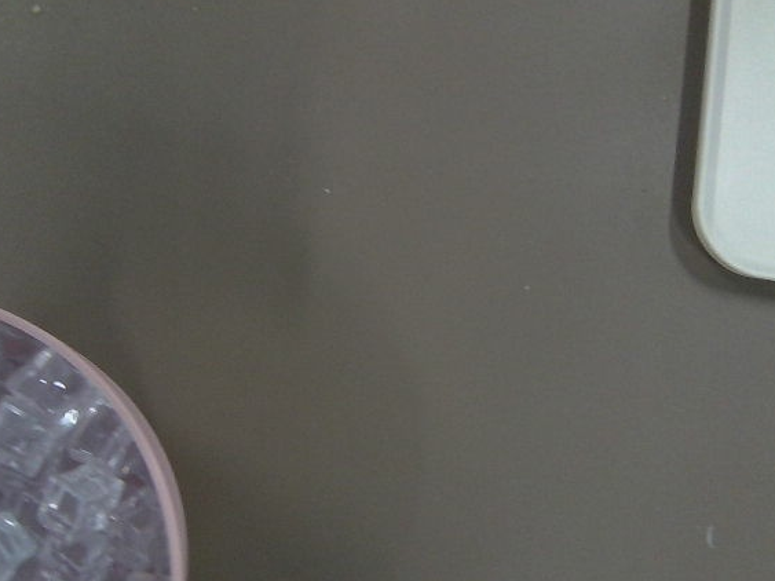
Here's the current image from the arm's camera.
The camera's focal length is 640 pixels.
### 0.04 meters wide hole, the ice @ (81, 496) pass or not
yes

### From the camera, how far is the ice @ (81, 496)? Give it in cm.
25.8 centimeters

